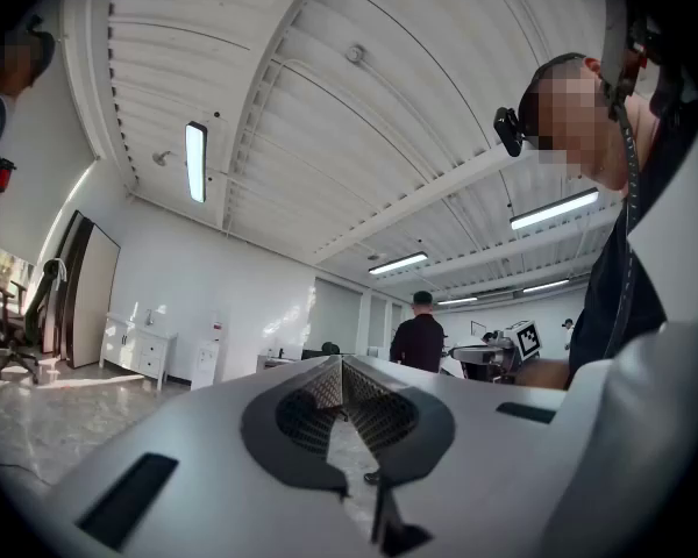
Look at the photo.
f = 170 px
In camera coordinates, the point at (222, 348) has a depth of 2579 mm.
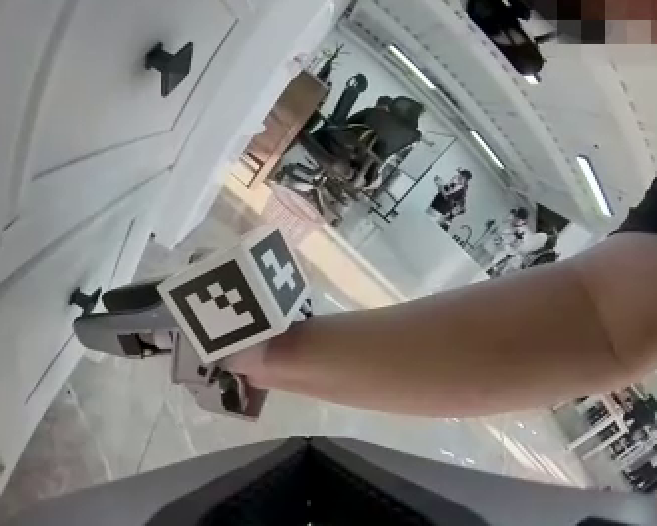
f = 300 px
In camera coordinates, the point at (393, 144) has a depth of 2355 mm.
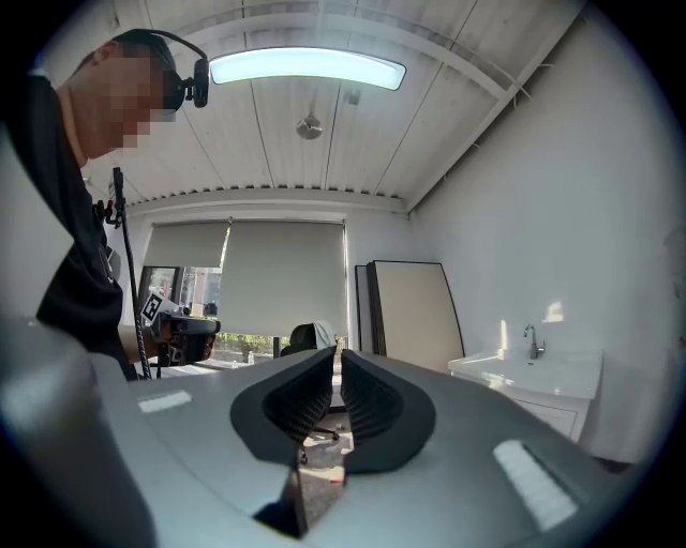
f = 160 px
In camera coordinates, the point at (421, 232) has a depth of 2286 mm.
